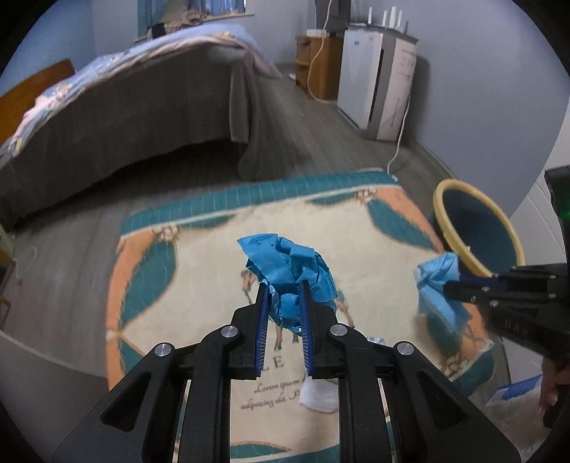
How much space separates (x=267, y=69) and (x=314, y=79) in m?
0.916

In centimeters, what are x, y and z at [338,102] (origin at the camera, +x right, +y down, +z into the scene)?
(32.3, -81.0, 113.1)

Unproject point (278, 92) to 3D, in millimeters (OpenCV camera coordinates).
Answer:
(-54, -1141, 1482)

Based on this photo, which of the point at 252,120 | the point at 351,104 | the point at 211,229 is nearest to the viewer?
the point at 211,229

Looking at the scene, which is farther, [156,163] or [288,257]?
[156,163]

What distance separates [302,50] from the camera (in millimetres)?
1226

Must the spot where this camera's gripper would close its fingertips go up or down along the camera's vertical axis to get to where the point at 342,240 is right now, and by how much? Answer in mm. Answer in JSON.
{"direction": "up", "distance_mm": 27}

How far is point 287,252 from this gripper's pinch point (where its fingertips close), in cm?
2.5

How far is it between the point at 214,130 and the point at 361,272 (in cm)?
61.2

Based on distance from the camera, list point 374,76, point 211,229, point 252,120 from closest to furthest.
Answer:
1. point 211,229
2. point 252,120
3. point 374,76

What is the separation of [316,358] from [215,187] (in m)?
0.735

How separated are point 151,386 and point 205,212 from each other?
299mm

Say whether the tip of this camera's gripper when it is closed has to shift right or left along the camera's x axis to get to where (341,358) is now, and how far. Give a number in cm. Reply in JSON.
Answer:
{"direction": "right", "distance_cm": 1.9}

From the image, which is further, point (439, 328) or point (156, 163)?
point (156, 163)

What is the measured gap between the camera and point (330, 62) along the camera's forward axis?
1128mm

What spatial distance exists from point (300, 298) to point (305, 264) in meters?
0.026

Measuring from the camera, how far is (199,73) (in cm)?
48.0

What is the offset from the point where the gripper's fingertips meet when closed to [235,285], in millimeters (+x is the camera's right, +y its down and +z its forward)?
(-61, 27, 130)

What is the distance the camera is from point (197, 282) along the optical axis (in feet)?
0.852

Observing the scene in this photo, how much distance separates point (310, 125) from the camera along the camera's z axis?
1053 mm

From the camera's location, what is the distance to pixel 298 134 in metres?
0.977

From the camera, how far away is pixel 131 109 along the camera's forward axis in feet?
1.645

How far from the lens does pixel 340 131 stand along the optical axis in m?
1.022

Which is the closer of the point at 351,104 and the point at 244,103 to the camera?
the point at 244,103

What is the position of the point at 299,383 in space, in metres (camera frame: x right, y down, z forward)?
(0.014, 0.152, 0.189)

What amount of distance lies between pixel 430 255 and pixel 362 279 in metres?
0.118

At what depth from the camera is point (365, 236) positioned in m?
0.303
